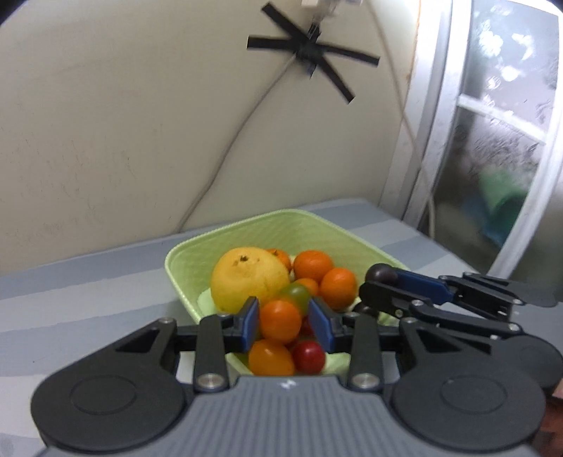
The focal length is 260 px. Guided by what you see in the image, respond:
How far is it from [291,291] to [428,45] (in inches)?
19.76

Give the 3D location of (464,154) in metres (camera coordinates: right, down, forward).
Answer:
(0.339, -0.169, 0.402)

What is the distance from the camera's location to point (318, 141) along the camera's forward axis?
1.258ft

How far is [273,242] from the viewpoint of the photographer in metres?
0.290

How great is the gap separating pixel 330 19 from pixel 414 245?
35.8 centimetres

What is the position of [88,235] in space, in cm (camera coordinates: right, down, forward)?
(-25.4, -0.8, 26.5)

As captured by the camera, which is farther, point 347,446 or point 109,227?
point 109,227

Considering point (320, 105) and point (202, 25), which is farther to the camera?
point (320, 105)

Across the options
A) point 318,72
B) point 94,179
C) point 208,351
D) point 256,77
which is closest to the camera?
point 208,351

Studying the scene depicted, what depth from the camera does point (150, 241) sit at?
0.313 meters

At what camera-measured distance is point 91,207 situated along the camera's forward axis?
25.2 centimetres

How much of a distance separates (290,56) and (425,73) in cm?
27.9

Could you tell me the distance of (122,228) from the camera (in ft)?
0.955

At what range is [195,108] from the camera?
263 mm

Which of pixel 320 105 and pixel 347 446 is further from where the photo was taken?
pixel 320 105

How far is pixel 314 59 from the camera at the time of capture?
0.956 feet

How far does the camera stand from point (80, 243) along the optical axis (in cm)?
26.2

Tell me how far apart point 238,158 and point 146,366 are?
0.308 meters

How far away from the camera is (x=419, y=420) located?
0.136 ft

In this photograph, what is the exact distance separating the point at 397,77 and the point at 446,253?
325 millimetres

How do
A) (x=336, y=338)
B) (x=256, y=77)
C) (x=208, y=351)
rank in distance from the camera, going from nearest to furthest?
(x=208, y=351) → (x=336, y=338) → (x=256, y=77)

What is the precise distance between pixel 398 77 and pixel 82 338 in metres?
0.593

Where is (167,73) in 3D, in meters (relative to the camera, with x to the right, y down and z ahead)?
(-0.132, -0.184, 0.222)
